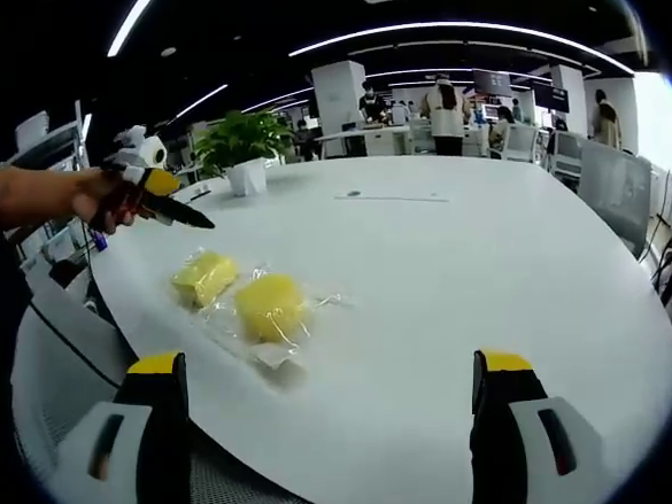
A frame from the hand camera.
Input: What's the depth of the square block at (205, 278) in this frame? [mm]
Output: 316 mm
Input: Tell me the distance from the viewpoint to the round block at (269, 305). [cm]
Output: 23.7 cm
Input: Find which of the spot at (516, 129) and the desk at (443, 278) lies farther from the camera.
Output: the spot at (516, 129)
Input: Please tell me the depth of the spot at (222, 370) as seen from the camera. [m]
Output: 0.213 m
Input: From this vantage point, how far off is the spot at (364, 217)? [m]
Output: 0.488 m
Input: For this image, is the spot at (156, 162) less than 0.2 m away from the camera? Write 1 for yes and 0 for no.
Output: 0
